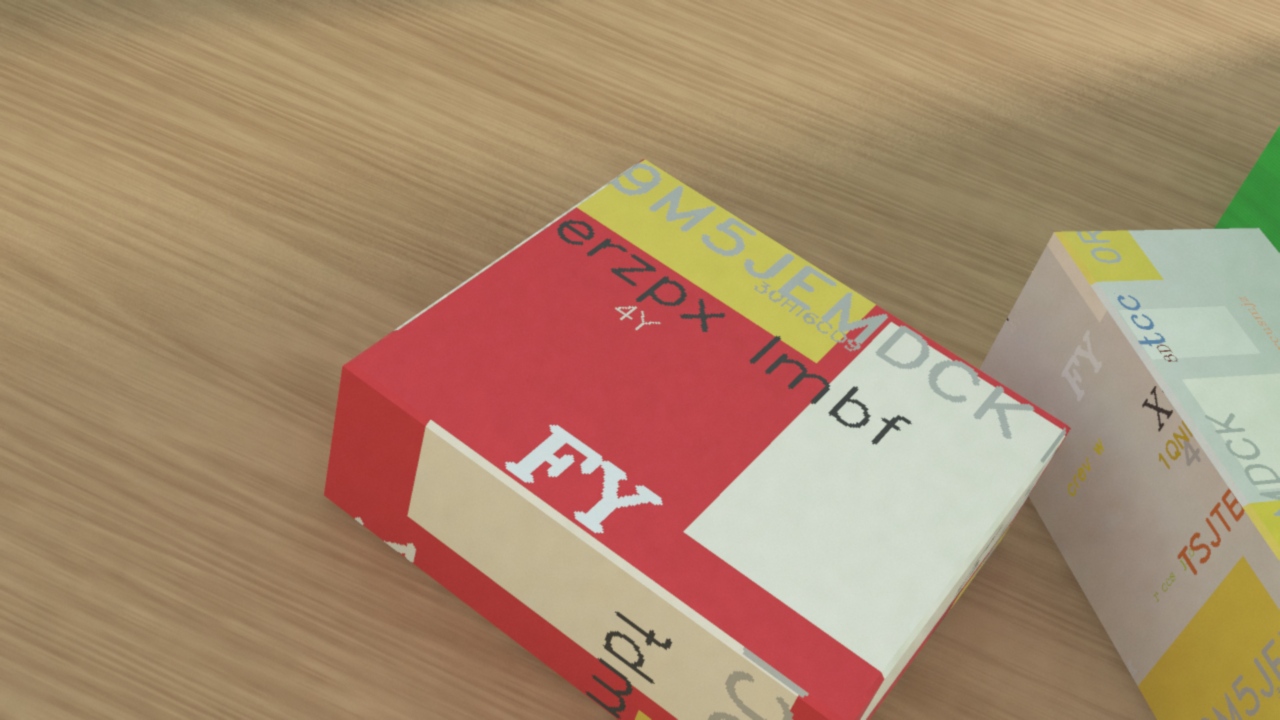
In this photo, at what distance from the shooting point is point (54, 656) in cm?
20.7

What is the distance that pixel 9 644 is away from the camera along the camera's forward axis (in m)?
0.206

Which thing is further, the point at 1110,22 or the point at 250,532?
the point at 1110,22

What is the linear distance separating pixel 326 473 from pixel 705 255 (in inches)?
2.72

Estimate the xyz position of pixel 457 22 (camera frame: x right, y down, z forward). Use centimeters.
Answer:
(-3.9, -7.3, 33.5)

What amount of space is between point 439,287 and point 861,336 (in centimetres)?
7.7

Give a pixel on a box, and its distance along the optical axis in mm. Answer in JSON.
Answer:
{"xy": [685, 462], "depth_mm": 217}

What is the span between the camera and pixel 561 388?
0.727 feet

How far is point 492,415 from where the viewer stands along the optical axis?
0.215 meters

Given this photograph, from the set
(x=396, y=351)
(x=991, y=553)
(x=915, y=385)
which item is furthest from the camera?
(x=991, y=553)

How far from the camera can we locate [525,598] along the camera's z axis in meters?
0.218

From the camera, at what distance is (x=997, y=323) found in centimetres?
30.5

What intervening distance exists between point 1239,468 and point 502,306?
0.111 metres

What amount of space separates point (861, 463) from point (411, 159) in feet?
0.388

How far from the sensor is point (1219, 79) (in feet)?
1.306

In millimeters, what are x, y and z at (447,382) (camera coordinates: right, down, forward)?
(-27, 3, 217)

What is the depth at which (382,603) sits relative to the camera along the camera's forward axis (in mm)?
225

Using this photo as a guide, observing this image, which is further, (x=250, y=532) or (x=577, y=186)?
(x=577, y=186)
